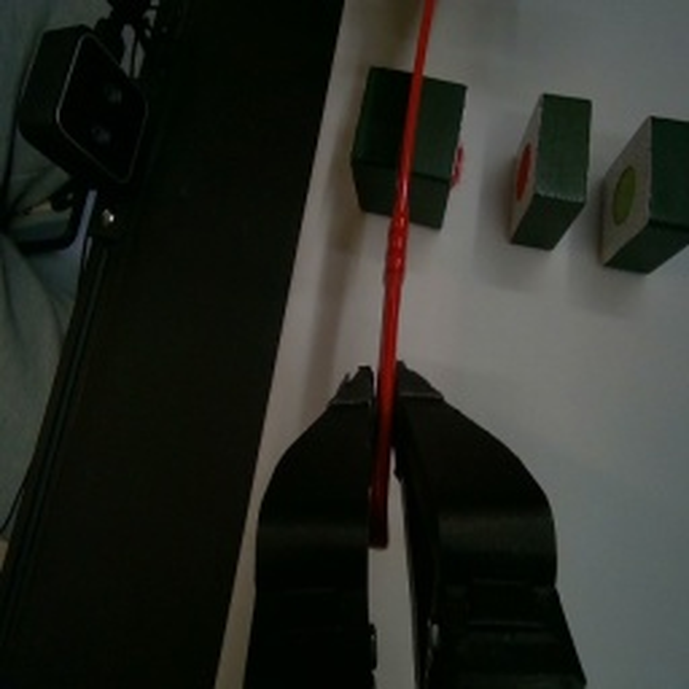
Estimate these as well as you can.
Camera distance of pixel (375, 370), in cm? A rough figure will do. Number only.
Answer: 20
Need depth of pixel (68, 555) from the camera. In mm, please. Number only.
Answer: 199
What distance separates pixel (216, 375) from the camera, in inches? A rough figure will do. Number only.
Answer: 8
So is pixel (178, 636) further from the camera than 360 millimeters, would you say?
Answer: no
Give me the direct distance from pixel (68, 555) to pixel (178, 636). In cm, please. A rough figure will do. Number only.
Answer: 6
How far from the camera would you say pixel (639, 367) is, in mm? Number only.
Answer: 191
